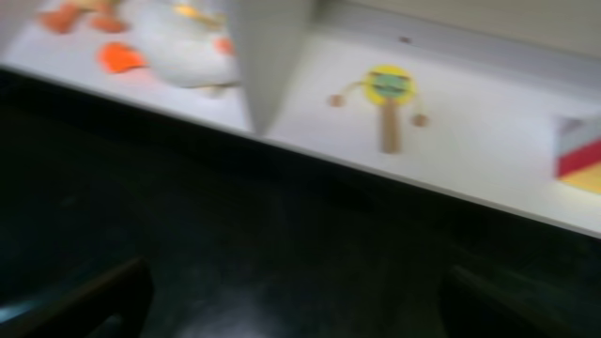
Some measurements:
How far to go forward till I'm level with the rattle drum at [389, 94], in mm? 239
Say whether the cube at [577, 161] is less than 180 millimeters from the pincer tips. (yes/no) No.
What lateral offset separates the rattle drum at [389, 94] from the gripper's fingertips, in mm? right by 73
